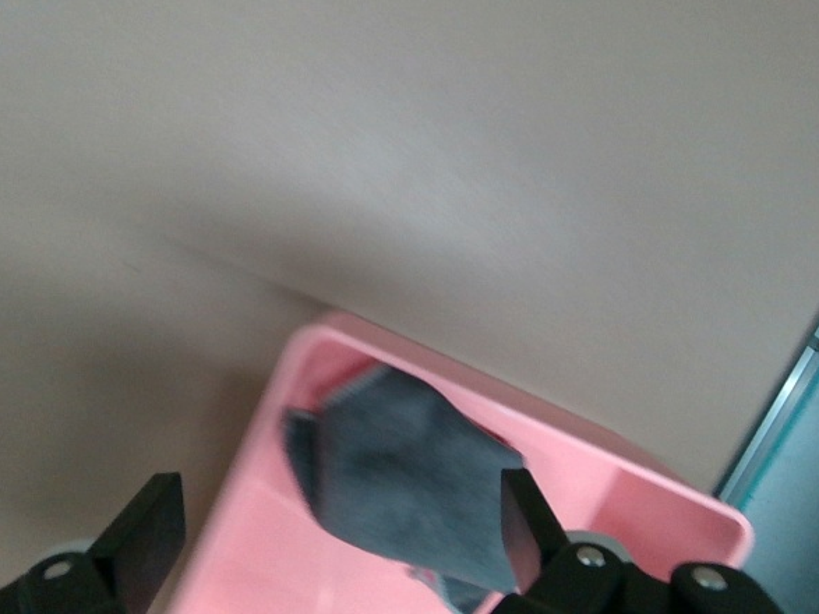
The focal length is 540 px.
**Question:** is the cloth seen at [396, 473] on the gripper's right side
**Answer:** yes

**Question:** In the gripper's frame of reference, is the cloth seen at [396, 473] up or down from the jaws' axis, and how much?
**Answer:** down: 2.8 inches

